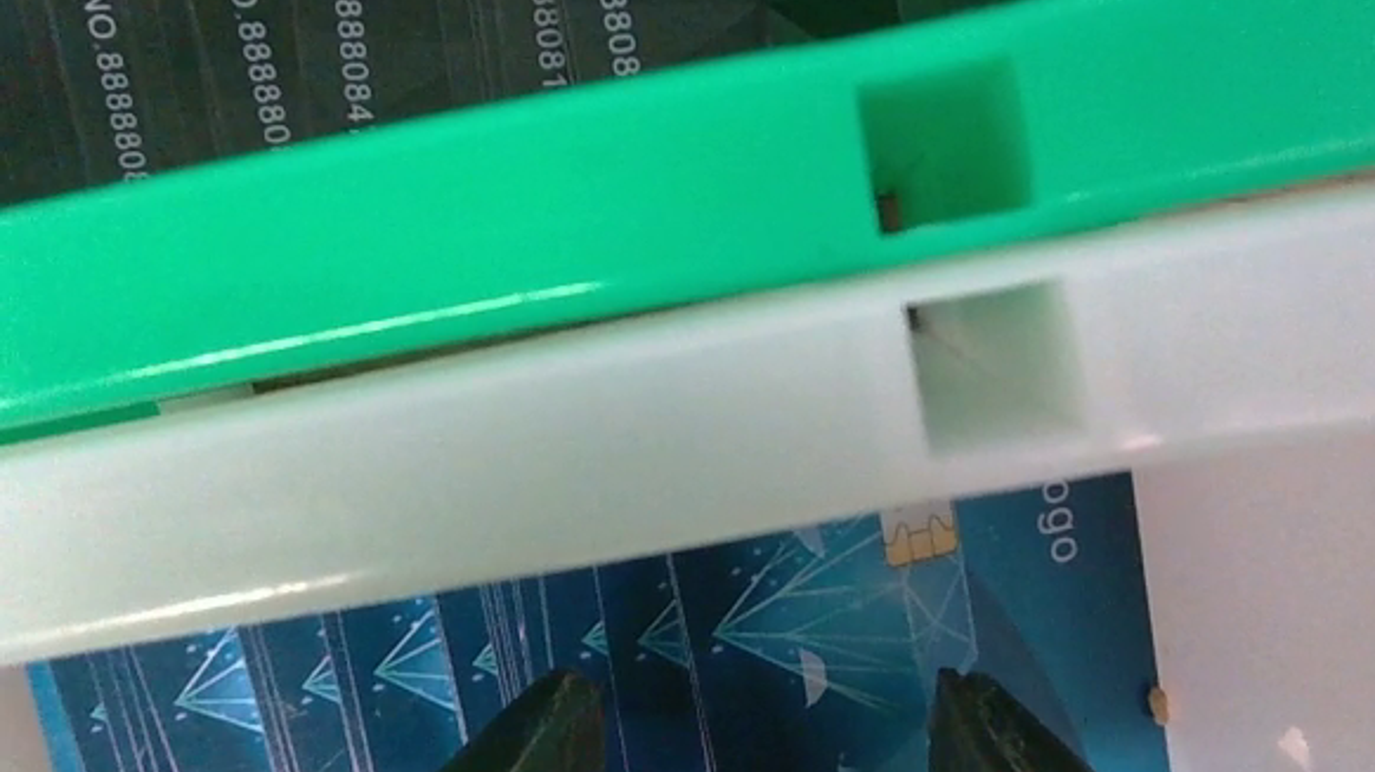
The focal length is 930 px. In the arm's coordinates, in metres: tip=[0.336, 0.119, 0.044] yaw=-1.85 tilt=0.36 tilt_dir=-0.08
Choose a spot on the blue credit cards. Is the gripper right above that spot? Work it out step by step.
Blue credit cards: at (778, 610)
Going straight down, the gripper lands at: (772, 690)
Offset right in the image: about 0.000 m
Offset up in the image: about 0.009 m
Image right, in the arm's axes = (cos(yaw), sin(yaw)) = (cos(-1.85), sin(-1.85)) = (-0.276, -0.961)
Image up, in the arm's axes = (-sin(yaw), cos(yaw)) = (0.961, -0.276)
Move = offset right * image right + offset up * image up = 0.000 * (-0.276, -0.961) + 0.009 * (0.961, -0.276) = (0.009, -0.002) m
New position = tip + move = (0.336, 0.119) + (0.009, -0.002) = (0.345, 0.117) m
Distance to move = sqrt(0.009^2 + (-0.002)^2) = 0.009 m
Lined up (within 0.02 m)? 0.009 < 0.02, so yes
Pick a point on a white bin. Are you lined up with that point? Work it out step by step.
White bin: at (473, 470)
Going straight down, the gripper lands at: (772, 690)
Offset right in the image: about -0.011 m
Offset up in the image: about 0.034 m
Image right, in the arm's axes = (cos(yaw), sin(yaw)) = (cos(-1.85), sin(-1.85)) = (-0.276, -0.961)
Image up, in the arm's axes = (-sin(yaw), cos(yaw)) = (0.961, -0.276)
Move = offset right * image right + offset up * image up = -0.011 * (-0.276, -0.961) + 0.034 * (0.961, -0.276) = (0.036, 0.001) m
New position = tip + move = (0.336, 0.119) + (0.036, 0.001) = (0.372, 0.120) m
Distance to move = sqrt(0.036^2 + 0.001^2) = 0.036 m
Lined up (within 0.02 m)? 0.036 >= 0.02, so no
